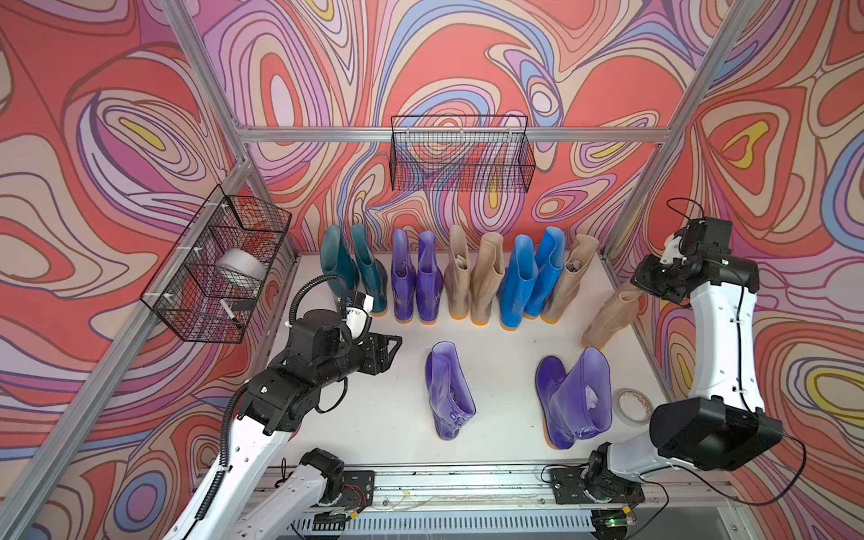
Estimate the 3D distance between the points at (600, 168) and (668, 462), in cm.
82.5
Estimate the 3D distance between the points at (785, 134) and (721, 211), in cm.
18.1
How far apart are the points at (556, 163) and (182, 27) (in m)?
0.979
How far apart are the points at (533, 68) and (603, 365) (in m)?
0.724
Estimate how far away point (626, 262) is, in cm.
115.4
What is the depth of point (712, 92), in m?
0.797
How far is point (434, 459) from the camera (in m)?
0.806
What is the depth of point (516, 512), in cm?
72.4
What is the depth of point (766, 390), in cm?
66.6
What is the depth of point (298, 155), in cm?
97.2
